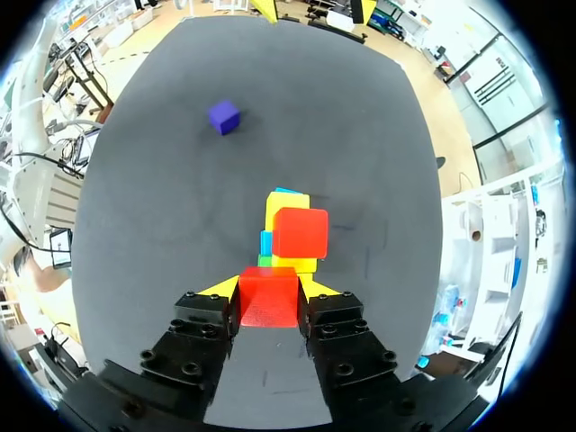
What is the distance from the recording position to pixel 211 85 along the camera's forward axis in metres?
0.249

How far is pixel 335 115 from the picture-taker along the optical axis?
272mm

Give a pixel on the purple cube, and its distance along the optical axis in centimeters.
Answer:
(223,117), 20.9 centimeters

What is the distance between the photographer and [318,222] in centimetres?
11.1

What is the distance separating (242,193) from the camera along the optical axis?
22.8 centimetres

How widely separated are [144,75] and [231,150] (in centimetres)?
27.8

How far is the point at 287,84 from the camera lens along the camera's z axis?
0.270 meters

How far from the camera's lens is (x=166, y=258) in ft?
0.654

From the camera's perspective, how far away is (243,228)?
0.724ft

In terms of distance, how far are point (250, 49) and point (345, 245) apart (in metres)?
0.394

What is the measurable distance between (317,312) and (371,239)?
21.4cm

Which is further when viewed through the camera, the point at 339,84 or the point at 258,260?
the point at 339,84

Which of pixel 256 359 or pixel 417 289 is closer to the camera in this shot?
pixel 256 359

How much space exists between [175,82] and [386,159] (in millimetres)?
388

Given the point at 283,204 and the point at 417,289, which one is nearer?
the point at 283,204

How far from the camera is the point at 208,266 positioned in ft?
0.677

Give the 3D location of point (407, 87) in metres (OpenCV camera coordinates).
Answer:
(0.356, -0.331, 0.343)

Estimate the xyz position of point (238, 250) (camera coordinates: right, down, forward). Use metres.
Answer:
(-0.044, 0.048, 0.215)
